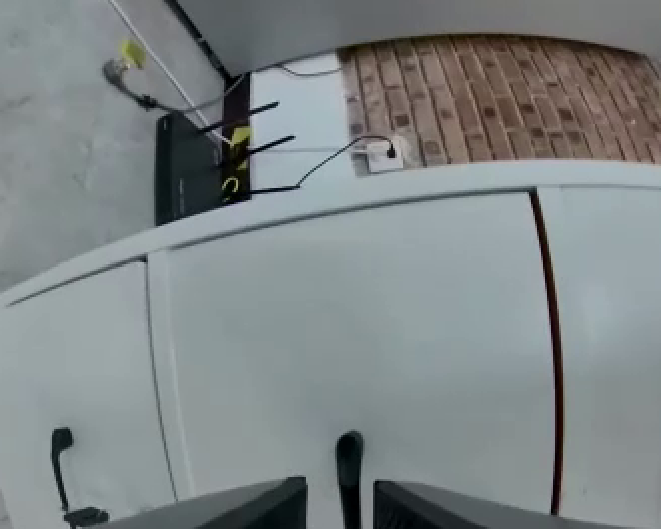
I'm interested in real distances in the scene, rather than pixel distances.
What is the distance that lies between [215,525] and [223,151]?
2.756 ft

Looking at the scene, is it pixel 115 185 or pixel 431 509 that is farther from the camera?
pixel 115 185

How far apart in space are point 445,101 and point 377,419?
2.947 ft

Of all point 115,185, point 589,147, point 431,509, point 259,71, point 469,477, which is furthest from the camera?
point 259,71

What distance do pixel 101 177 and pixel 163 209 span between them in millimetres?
126

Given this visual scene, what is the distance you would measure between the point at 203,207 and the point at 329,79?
53.4 centimetres

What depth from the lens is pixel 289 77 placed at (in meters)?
0.859

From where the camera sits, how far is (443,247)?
0.416ft

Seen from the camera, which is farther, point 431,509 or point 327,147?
point 327,147

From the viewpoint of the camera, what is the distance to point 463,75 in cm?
80.5

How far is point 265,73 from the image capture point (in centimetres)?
86.6

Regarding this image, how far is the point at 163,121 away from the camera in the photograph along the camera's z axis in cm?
57.0

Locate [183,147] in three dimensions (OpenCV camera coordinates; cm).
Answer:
(-29.4, -24.8, 59.2)

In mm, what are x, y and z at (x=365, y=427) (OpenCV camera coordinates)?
(15, 70, 116)

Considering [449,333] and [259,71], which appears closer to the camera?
[449,333]

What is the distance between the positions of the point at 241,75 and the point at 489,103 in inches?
27.60

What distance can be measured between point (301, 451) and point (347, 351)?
5.2 centimetres

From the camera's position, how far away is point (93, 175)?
0.420 metres

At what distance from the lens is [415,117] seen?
2.588 feet

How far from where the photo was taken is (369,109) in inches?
32.22

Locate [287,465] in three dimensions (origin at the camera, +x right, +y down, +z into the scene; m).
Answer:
(-0.021, 0.093, 0.119)

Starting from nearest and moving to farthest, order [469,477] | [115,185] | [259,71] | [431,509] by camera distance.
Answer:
[431,509] < [469,477] < [115,185] < [259,71]

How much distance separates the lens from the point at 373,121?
80.5cm
